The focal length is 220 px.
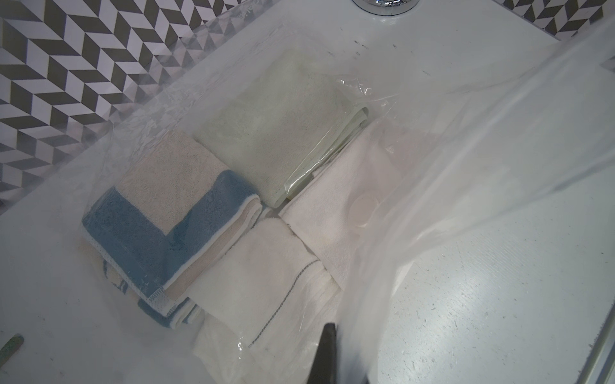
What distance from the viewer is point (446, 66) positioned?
365 millimetres

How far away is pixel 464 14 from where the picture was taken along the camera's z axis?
15.80 inches

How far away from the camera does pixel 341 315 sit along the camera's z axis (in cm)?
26.4

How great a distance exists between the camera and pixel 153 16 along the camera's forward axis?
1.108 ft

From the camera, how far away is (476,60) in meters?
0.37

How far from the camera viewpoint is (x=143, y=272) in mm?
268

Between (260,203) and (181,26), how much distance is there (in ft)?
1.10

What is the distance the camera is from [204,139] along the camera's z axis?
335 mm

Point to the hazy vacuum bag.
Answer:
(482, 149)

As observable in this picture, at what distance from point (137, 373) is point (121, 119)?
1.164ft

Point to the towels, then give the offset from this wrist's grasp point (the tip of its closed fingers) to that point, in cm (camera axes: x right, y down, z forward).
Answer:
(266,139), offset (-7.7, -13.4, 22.8)

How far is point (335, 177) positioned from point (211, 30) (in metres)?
0.36

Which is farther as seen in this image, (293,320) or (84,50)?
(84,50)

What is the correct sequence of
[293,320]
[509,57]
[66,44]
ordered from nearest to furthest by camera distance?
[293,320], [66,44], [509,57]

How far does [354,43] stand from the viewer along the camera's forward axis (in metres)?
0.38

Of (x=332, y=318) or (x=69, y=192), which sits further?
(x=69, y=192)

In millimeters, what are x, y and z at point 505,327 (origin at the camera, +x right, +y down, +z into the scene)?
(226, 145, 257)

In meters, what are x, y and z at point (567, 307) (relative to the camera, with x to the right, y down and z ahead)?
(0.306, 0.125, 0.262)

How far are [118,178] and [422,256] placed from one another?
0.45 metres
